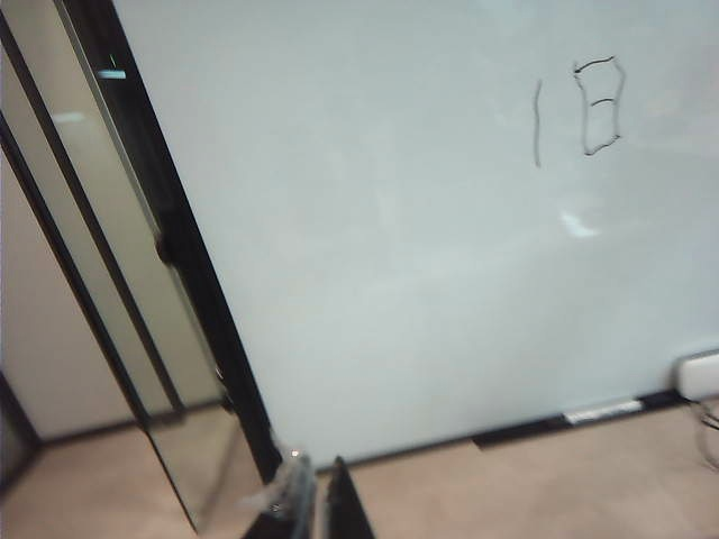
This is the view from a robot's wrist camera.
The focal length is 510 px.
Which sits closer to the camera, the spot at (478, 115) or the spot at (182, 408), in this frame?
a) the spot at (182, 408)
b) the spot at (478, 115)
b)
Which sits closer to the camera, the spot at (187, 274) or the spot at (191, 417), in this frame?
a) the spot at (191, 417)
b) the spot at (187, 274)
b)
Which sits closer to the camera, the spot at (82, 444) or the spot at (236, 319), in this frame?
a) the spot at (82, 444)
b) the spot at (236, 319)
b)
Quick one: depth of the spot at (42, 166)?
a) 10.1 m
b) 1.4 m
c) 5.2 m
d) 2.7 m
b)
I want to know how far the spot at (82, 444) is from the spot at (182, 408).
a) 0.3 m
b) 0.5 m
c) 0.9 m
c)
What's the length of the vector from the spot at (42, 166) to the spot at (187, 274)?
a) 3.2 m
b) 1.0 m
c) 1.5 m
d) 2.2 m
b)
Using depth, how far is the spot at (191, 417) from the spot at (236, 319)?
a) 1.3 m
b) 1.8 m
c) 0.6 m
d) 0.9 m
a)
